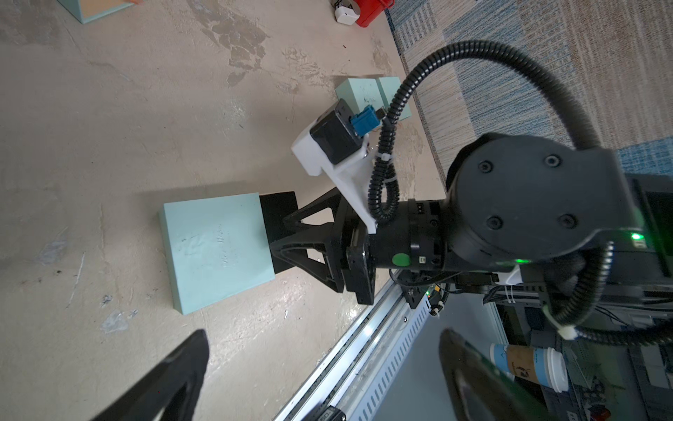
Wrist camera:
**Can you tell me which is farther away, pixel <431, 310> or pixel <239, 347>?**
Out of pixel <431, 310> and pixel <239, 347>, the one further from the camera is pixel <431, 310>.

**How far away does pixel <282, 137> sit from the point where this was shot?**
Along the camera's viewing axis, pixel <282, 137> is 33.1 centimeters out.

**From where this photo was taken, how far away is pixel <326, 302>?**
By my estimate, pixel <326, 302> is 33.2 centimeters from the camera.

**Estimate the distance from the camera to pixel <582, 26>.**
Along the camera's viewing axis, pixel <582, 26> is 44.7 centimeters out.

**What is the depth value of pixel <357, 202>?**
The z-distance from the camera to pixel <357, 202> is 18.4 centimeters.

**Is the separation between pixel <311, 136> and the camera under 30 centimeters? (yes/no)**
Yes

